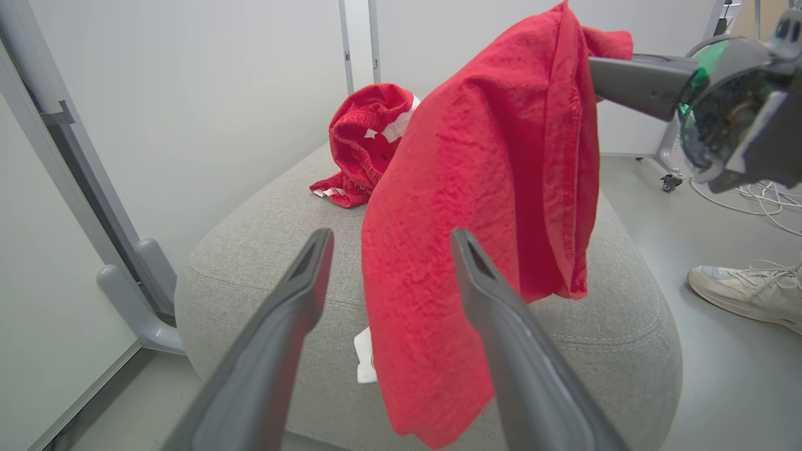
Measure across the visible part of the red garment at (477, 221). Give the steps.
Actual span: about 13.7 cm
Edges: (370, 201), (588, 242)
Apparent span = sqrt((588 - 370)^2 + (242 - 201)^2) = 222 px
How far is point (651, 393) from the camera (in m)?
0.232
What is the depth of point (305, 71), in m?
1.046
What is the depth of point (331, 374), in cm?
29.4
